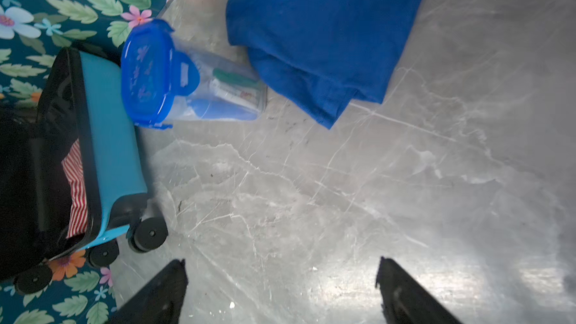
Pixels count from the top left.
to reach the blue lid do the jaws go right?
No.
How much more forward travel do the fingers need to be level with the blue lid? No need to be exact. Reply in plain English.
Around 5 in to go.
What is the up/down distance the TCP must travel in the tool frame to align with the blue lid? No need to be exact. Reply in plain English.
3 in up in the tool frame.
